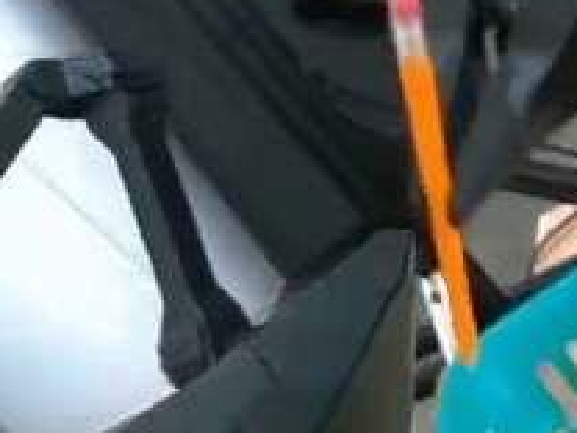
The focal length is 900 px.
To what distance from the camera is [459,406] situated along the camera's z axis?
0.590 meters

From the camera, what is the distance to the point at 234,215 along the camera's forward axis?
11.462 feet

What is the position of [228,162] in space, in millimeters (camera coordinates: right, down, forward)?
(-201, -201, 3331)

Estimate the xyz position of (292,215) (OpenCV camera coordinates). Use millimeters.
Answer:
(28, -11, 3396)

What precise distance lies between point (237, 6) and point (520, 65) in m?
0.394

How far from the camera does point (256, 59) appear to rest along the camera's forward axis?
2.072ft

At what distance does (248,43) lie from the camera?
0.628 m

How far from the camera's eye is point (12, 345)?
11.633 feet

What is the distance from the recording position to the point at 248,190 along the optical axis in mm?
3374

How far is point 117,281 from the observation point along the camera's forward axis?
335.3cm

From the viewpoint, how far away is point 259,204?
3394 millimetres

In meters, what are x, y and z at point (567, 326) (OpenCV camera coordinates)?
(0.193, 0.076, 0.612)

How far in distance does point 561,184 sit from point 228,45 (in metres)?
0.257

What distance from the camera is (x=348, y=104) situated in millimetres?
654
